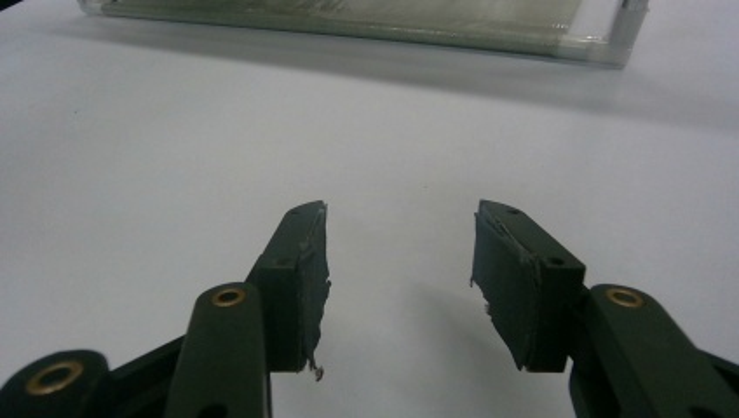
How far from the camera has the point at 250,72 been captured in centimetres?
25.3

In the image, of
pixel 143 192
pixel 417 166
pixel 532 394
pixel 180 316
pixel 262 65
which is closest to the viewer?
pixel 532 394

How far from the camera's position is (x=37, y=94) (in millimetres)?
285

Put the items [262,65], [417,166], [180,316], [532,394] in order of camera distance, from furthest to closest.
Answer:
[262,65] > [417,166] > [180,316] > [532,394]

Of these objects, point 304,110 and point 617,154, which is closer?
point 617,154

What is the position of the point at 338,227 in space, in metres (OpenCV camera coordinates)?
(-0.012, 0.008, 0.157)

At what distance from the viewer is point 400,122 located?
7.58 inches

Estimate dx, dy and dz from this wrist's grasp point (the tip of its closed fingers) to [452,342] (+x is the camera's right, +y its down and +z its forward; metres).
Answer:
(0.018, 0.036, 0.008)

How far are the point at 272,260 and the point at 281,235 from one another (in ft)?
0.04

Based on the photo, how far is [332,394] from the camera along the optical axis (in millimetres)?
117

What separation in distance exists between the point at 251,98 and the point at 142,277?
4.87 inches

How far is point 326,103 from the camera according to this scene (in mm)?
214

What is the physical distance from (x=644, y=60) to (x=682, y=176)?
8.2 centimetres

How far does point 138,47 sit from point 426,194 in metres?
0.29

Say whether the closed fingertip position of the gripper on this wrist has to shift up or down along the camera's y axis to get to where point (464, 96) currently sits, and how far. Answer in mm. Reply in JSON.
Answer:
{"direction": "up", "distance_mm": 65}

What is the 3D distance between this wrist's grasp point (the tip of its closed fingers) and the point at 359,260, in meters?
0.04

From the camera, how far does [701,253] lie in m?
0.12

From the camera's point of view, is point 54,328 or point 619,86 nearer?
point 54,328

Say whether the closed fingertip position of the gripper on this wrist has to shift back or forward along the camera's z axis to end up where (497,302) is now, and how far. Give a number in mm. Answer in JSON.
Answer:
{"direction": "back", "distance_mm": 26}

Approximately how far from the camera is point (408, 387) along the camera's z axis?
11.4 centimetres

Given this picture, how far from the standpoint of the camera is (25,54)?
0.34m

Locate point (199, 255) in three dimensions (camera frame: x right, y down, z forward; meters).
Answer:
(-0.072, 0.020, 0.160)

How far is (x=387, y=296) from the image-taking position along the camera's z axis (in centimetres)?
13.4

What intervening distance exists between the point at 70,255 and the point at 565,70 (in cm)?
25.9

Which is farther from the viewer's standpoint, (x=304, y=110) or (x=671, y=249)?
(x=304, y=110)

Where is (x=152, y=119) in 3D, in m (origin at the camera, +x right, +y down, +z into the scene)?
(-0.135, -0.056, 0.236)
